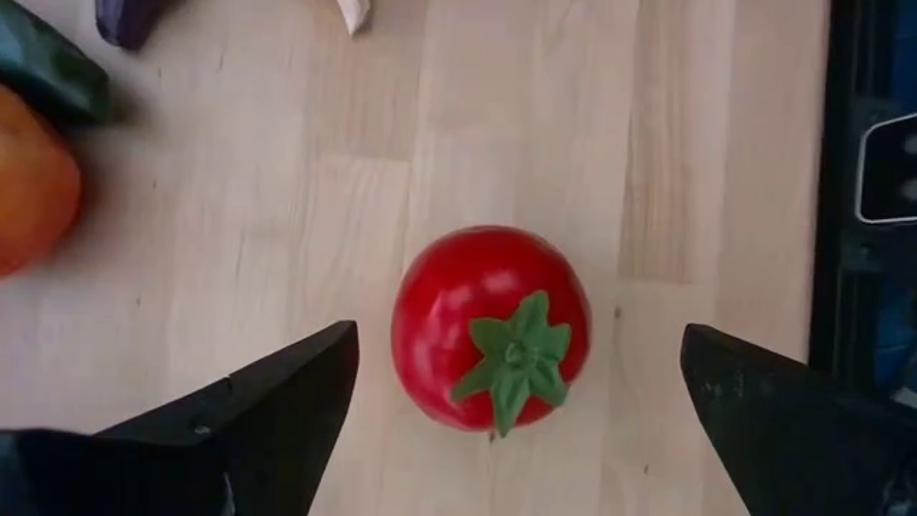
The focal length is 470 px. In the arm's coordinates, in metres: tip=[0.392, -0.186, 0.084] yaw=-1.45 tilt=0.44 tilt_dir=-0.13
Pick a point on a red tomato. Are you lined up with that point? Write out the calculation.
Red tomato: at (492, 328)
Spot straight below the gripper: (488, 334)
Offset right in the image ≈ 0.001 m
Offset up in the image ≈ 0.002 m
Image right, in the arm's axes = (cos(yaw), sin(yaw)) = (cos(-1.45), sin(-1.45)) = (0.121, -0.993)
Image up, in the arm's axes = (-sin(yaw), cos(yaw)) = (0.993, 0.121)
Move = offset right × image right + offset up × image up = 0.001 × (0.121, -0.993) + 0.002 × (0.993, 0.121) = (0.002, -0.001) m
New position = tip + move = (0.392, -0.186) + (0.002, -0.001) = (0.394, -0.187) m
Length of the move = √(0.002² + (-0.001)²) = 0.002 m
Lined up (within 0.02 m)? 0.002 < 0.02, so yes
